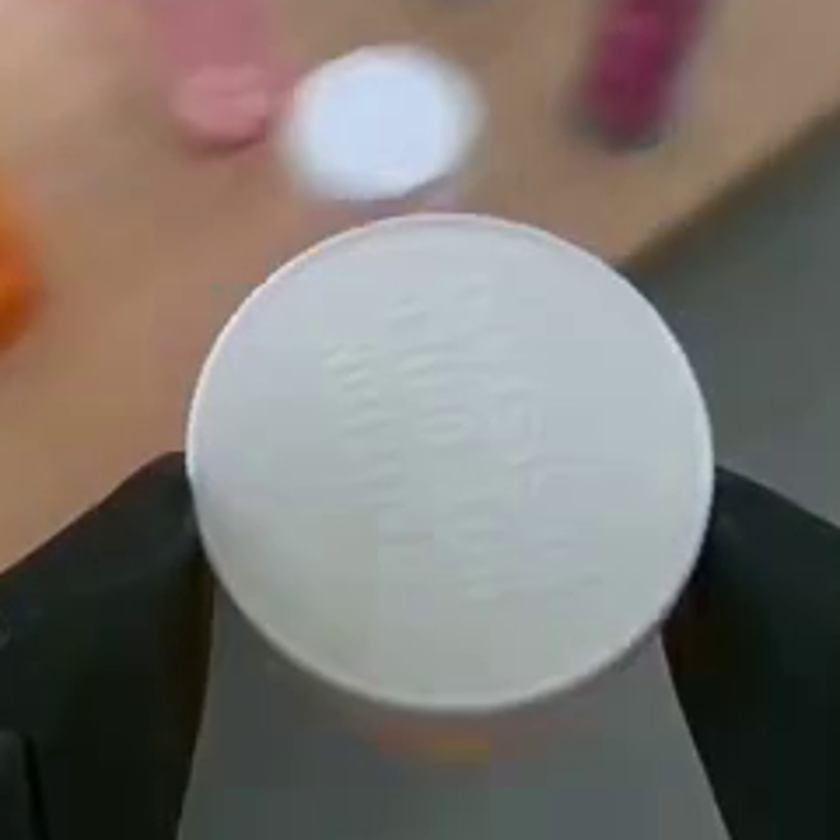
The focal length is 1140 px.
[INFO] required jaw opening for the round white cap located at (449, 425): 4.4 cm
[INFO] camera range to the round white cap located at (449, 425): 9.7 cm
